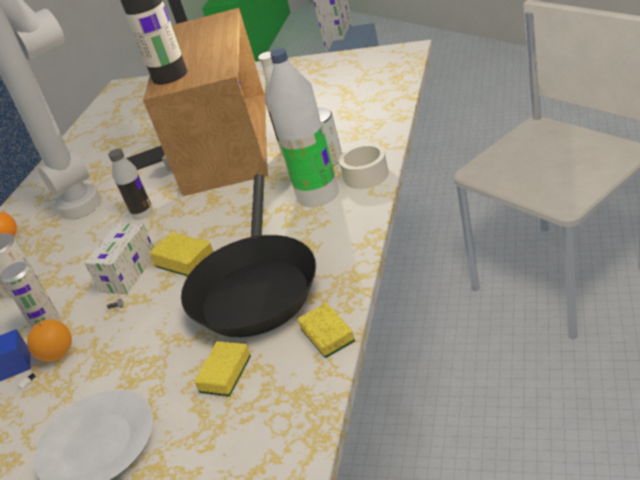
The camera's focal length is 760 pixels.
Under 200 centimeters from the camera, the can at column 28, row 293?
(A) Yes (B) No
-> (A)
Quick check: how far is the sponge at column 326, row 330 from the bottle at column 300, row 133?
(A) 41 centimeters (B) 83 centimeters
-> (A)
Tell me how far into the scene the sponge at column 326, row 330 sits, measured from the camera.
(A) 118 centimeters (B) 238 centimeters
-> (A)
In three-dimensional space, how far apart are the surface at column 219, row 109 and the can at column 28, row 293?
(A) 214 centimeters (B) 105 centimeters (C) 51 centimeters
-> (C)
